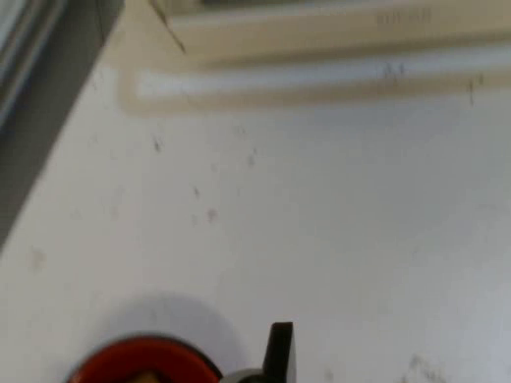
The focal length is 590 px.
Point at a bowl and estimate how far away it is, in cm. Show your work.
Pixel: (139, 357)
Edge pixels: (69, 378), (212, 362)
Span in pixels = √((212 - 69)² + (378 - 362)²) = 144 px
Physical span ≈ 11.8 cm
Depth = focal length · physical span / span in pixels = 590 · 11.8 / 144 = 48.3 cm
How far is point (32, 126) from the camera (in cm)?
62.6
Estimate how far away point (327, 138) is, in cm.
53.6
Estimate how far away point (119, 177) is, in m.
0.568
